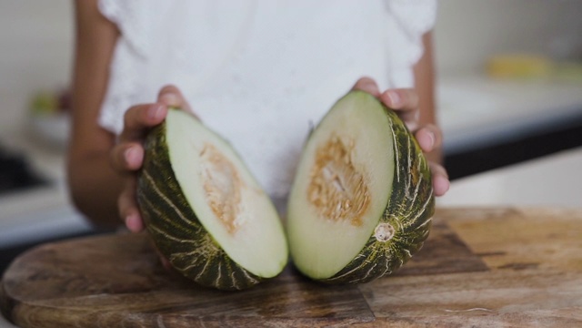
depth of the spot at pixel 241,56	119 cm
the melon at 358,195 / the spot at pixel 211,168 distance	13 cm
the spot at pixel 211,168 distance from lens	97 cm
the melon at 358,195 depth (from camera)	93 cm
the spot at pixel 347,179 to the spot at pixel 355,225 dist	6 cm
